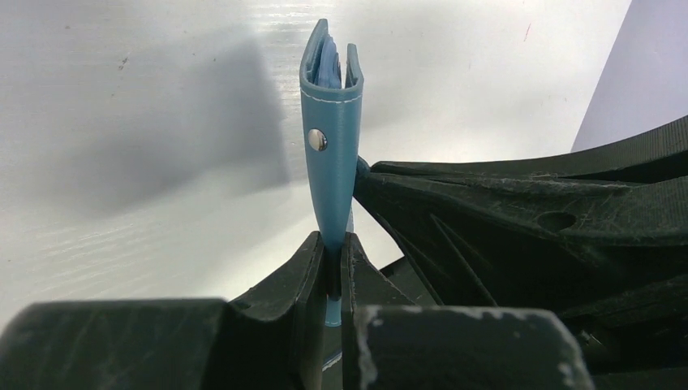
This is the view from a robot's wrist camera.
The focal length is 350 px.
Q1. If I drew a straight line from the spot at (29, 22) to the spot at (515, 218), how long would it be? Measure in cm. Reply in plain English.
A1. Measured in 3D, the distance from the spot at (29, 22) to the spot at (515, 218) is 17.0 cm.

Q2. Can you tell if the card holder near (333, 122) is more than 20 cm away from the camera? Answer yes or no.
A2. no

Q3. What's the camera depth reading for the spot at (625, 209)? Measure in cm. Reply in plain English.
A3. The image puts the spot at (625, 209) at a depth of 9.1 cm.

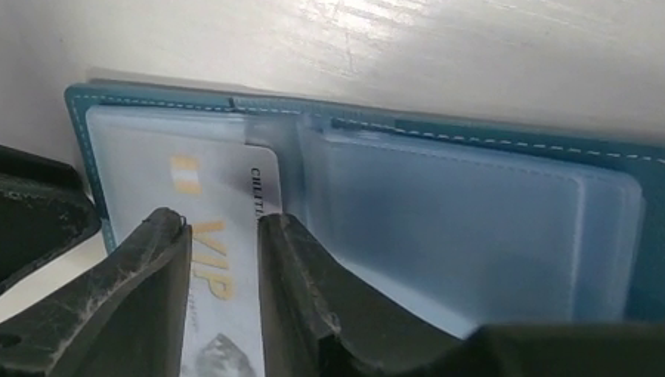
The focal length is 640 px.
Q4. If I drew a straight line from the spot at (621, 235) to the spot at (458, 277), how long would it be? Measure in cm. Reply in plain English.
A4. Measured in 3D, the distance from the spot at (621, 235) to the spot at (458, 277) is 3.3 cm.

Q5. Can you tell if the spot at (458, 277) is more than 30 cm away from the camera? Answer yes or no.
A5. no

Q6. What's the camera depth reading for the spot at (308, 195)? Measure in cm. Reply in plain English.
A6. The image puts the spot at (308, 195) at a depth of 15.6 cm.

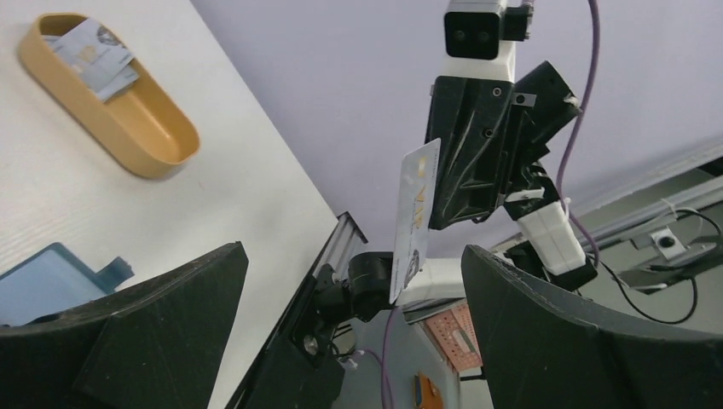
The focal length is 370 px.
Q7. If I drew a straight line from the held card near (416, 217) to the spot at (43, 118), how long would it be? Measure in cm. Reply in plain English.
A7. Measured in 3D, the distance from the held card near (416, 217) to the spot at (43, 118) is 38.8 cm.

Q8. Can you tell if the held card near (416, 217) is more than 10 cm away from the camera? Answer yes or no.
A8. yes

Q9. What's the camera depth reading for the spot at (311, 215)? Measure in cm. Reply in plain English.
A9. The image puts the spot at (311, 215) at a depth of 73.8 cm.

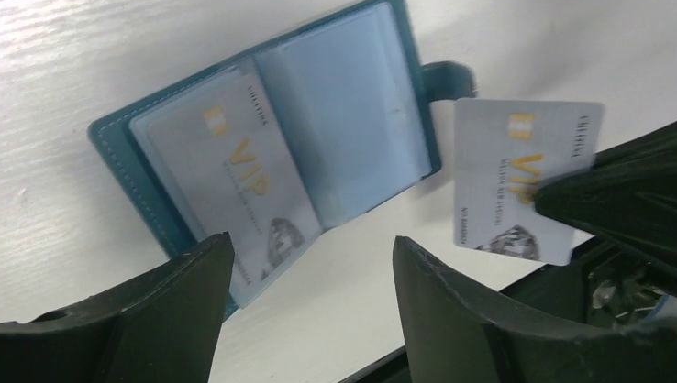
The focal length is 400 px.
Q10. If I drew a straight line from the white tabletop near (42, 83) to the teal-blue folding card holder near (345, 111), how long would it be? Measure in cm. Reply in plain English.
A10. Measured in 3D, the distance from the white tabletop near (42, 83) to the teal-blue folding card holder near (345, 111) is 12.6 cm.

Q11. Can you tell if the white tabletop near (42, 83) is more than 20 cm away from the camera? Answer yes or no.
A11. no

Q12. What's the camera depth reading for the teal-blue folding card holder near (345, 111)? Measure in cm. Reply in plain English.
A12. The image puts the teal-blue folding card holder near (345, 111) at a depth of 19.7 cm.

